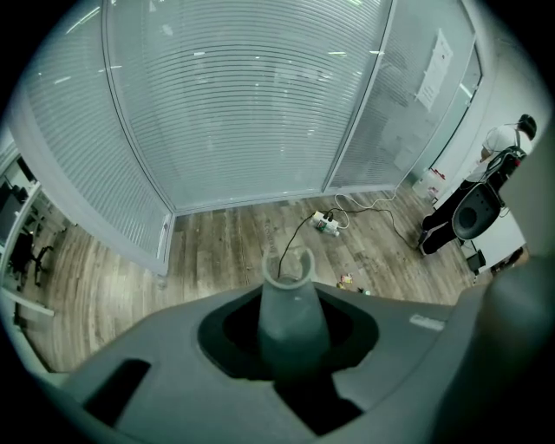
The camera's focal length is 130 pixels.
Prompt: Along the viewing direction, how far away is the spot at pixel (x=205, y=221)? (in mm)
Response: Close to 926mm.

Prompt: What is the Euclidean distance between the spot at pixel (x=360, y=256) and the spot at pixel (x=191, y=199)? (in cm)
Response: ~136cm

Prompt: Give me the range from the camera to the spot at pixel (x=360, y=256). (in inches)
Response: Estimated at 35in.

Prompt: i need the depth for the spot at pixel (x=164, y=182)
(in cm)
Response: Roughly 69cm.

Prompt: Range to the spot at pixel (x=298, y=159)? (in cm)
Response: 88cm, roughly.

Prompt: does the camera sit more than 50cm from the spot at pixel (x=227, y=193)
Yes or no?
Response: Yes

